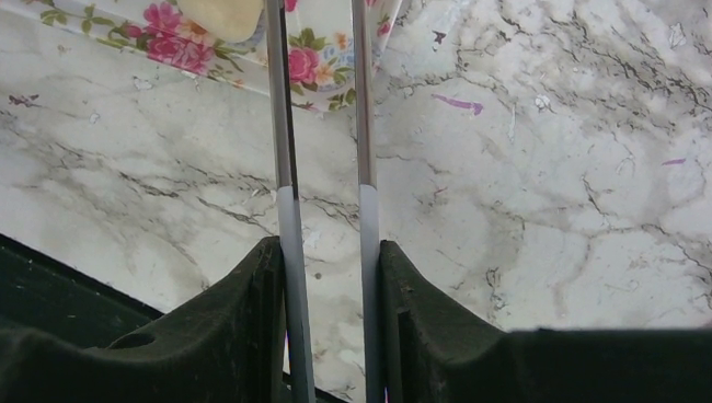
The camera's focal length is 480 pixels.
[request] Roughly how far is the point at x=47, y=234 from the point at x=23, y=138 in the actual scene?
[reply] I'd say 54 millimeters.
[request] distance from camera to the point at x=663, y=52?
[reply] Somewhere near 228 millimeters.
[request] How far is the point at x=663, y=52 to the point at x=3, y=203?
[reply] Close to 341 millimeters.
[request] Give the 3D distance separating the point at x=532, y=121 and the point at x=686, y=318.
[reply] Estimated: 169 millimeters.
